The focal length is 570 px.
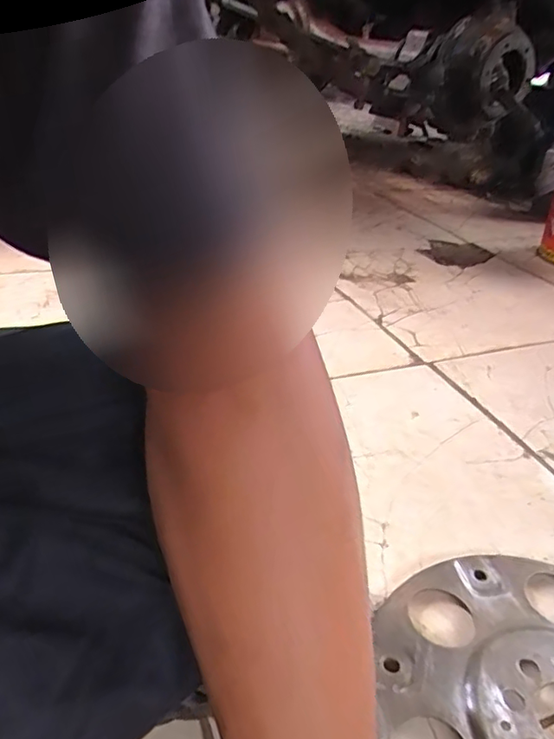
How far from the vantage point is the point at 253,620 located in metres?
0.209

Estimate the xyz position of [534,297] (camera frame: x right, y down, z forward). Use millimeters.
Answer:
(430, -121, 956)

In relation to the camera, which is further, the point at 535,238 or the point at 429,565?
the point at 535,238

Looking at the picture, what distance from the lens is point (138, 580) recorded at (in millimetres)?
256

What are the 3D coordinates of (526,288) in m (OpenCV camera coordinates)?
(0.427, -0.138, 0.979)

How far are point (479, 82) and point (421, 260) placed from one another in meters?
0.318

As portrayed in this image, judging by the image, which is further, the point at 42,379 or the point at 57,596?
the point at 42,379

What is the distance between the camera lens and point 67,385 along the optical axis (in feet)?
0.937

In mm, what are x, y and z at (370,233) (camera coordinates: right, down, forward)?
(200, -294, 1234)

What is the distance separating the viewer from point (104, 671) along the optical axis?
237mm

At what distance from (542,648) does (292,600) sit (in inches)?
11.37

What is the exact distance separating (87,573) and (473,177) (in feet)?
5.149

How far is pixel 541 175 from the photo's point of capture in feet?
4.368

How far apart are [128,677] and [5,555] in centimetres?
7.3

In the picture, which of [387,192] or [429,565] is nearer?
[429,565]

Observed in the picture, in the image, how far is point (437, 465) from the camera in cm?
58.7

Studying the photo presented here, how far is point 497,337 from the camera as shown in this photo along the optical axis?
2.683 ft

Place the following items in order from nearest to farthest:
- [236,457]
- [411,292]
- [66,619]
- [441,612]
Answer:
1. [236,457]
2. [66,619]
3. [441,612]
4. [411,292]

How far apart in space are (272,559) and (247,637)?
31 mm

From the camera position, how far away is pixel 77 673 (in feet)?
0.762

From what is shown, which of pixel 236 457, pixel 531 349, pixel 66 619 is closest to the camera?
pixel 236 457

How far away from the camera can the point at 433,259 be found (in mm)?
1091

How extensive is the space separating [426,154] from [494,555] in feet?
4.876
